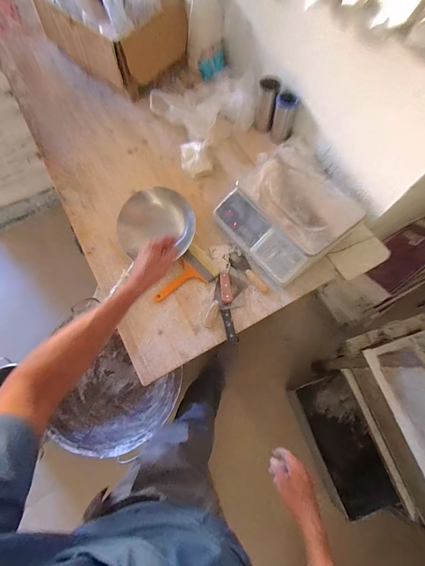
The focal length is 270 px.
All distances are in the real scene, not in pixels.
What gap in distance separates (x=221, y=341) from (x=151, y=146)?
771 mm

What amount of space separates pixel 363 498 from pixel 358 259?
3.923ft

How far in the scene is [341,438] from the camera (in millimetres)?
1431

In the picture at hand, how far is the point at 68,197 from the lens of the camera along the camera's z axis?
0.963m

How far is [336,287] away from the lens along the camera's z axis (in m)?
1.384

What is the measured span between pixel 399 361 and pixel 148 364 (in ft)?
2.402

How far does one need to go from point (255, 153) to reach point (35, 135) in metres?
0.858

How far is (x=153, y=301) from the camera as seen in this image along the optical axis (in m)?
0.811

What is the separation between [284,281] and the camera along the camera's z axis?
0.772 metres

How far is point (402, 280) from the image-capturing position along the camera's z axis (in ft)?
4.037

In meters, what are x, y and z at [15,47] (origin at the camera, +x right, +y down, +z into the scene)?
(-0.918, -1.099, 1.280)

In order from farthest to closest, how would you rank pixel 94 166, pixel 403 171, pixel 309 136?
1. pixel 94 166
2. pixel 309 136
3. pixel 403 171

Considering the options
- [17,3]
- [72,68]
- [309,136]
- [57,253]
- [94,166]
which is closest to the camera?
[309,136]

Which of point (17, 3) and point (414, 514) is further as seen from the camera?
point (17, 3)

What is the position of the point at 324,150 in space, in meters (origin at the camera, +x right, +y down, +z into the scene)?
(0.370, -0.442, 0.910)

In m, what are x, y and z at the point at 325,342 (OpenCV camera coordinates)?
(0.615, 0.325, 1.495)

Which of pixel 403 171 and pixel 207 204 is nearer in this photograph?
pixel 403 171

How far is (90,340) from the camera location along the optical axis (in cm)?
48.5

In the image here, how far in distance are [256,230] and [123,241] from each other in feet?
1.340

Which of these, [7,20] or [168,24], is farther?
[7,20]

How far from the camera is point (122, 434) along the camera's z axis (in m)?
0.991

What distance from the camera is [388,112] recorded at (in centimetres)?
69.6

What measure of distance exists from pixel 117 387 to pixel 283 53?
1353mm
